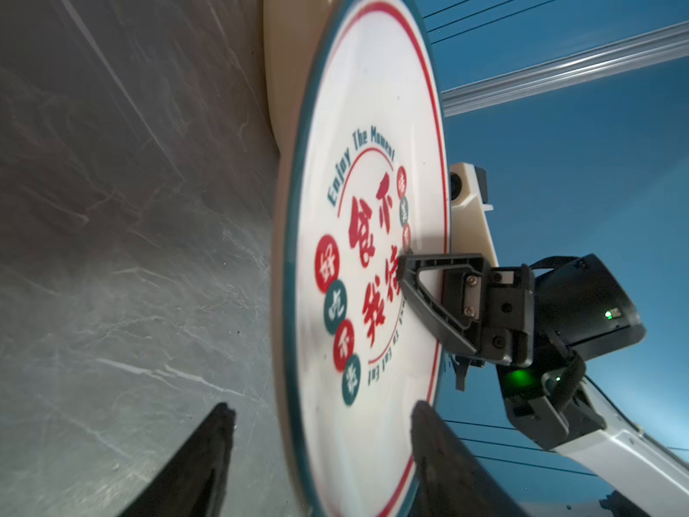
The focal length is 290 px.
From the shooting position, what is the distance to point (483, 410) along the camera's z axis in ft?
2.453

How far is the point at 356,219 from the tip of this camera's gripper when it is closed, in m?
0.071

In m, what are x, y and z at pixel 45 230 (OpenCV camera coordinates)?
(-0.136, -0.012, 0.121)

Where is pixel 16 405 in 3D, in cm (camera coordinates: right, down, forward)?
(-13.5, 5.6, 10.9)

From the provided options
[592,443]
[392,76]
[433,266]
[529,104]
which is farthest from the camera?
[529,104]

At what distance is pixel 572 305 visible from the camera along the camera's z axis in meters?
0.241

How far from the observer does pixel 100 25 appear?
148 millimetres

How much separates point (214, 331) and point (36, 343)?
0.105 meters

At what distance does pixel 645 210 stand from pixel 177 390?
35.18 inches

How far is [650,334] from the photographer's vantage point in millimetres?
649

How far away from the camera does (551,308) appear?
0.814ft

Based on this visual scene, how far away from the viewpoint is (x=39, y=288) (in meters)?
0.118

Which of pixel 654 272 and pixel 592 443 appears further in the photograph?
pixel 654 272

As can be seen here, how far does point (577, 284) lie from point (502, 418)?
62.7 cm

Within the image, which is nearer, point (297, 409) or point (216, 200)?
point (297, 409)

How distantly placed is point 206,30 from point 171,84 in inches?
2.71

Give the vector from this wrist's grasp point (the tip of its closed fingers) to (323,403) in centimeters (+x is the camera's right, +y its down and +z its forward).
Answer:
(0.1, -0.4, 0.2)

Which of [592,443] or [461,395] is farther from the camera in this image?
[461,395]

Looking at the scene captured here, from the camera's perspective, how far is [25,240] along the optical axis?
0.114m

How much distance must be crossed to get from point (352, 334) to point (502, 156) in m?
0.778

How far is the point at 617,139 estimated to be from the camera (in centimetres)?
67.3

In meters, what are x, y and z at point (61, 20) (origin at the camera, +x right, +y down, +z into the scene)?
(-0.141, -0.111, 0.131)

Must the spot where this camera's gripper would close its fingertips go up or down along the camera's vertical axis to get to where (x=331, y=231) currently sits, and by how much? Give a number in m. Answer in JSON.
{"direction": "up", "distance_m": 0.059}

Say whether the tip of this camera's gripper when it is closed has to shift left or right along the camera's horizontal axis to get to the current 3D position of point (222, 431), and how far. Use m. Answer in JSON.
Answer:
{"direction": "left", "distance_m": 0.026}

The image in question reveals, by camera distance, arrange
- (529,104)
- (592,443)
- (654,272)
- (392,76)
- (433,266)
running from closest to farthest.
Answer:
(392,76), (433,266), (592,443), (654,272), (529,104)

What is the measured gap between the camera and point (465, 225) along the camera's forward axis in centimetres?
24.6

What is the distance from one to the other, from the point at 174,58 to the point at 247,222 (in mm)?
124
